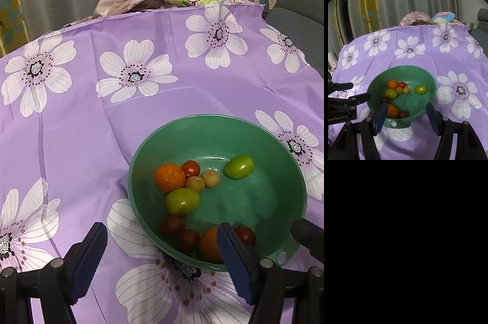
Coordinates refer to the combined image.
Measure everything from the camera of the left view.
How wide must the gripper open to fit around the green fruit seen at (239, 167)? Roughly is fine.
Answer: 3 cm
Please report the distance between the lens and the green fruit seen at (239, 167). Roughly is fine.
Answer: 25 cm
